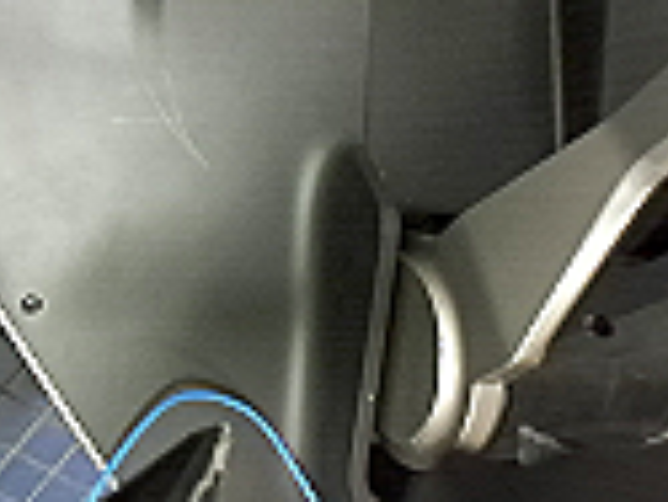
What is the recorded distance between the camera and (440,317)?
0.743 feet

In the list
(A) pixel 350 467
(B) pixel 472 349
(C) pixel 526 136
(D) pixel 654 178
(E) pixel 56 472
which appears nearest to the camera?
(D) pixel 654 178

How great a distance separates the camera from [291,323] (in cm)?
27.3

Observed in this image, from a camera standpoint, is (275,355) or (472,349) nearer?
(472,349)

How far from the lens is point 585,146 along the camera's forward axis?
183mm

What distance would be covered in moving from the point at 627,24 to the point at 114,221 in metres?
0.384

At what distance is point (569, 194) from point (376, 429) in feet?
0.531

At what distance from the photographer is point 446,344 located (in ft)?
0.731

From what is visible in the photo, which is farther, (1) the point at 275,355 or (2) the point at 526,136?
(2) the point at 526,136

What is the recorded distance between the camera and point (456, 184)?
352mm

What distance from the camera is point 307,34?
0.917ft

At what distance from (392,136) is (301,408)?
18.9 cm

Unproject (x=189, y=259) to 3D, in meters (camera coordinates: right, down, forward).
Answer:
(-0.078, 0.004, 0.252)

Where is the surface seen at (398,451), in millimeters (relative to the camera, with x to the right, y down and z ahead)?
(34, 107, 256)

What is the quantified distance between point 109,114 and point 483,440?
0.785 ft

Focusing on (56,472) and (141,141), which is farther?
(56,472)

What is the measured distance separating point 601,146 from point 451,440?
0.140 meters

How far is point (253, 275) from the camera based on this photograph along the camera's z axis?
0.872 feet

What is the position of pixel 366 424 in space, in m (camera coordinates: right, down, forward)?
(0.017, 0.095, 0.261)

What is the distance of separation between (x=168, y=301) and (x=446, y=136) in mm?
224

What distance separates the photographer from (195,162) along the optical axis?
0.830 ft

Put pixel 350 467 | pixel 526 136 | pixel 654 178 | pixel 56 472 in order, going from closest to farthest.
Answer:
pixel 654 178 < pixel 350 467 < pixel 526 136 < pixel 56 472

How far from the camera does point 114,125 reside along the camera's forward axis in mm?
236
